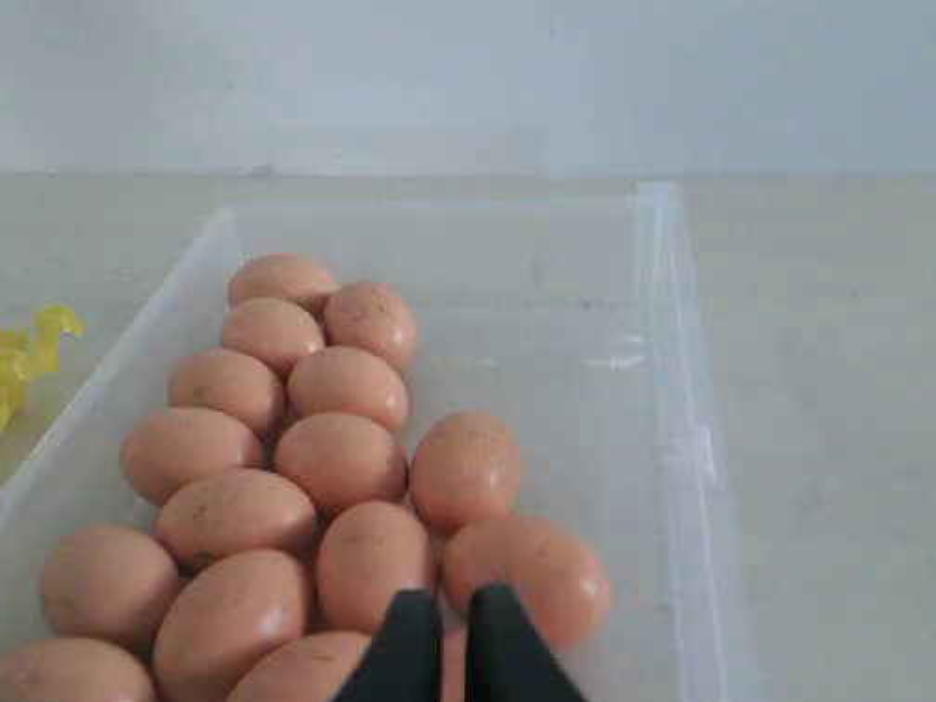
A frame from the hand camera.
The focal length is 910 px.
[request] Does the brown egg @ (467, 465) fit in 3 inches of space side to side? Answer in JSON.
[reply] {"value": true}
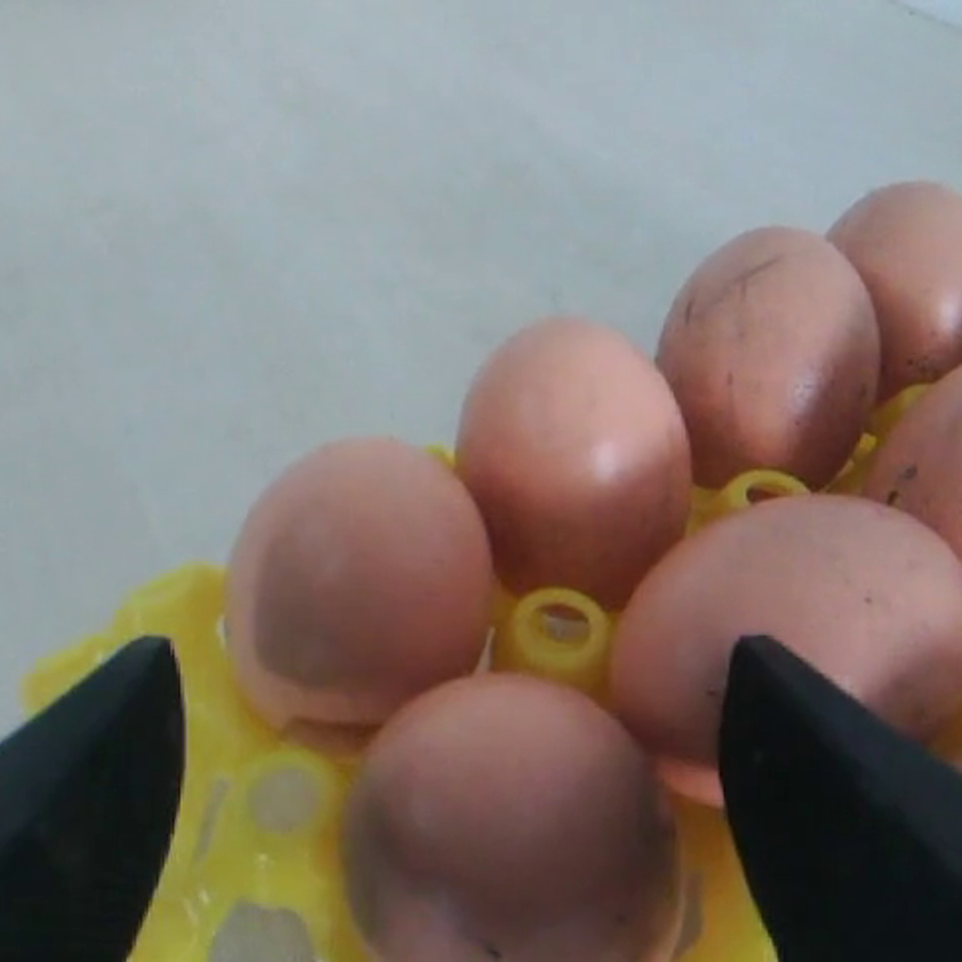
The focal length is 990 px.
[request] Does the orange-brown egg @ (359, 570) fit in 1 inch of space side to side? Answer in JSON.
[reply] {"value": false}
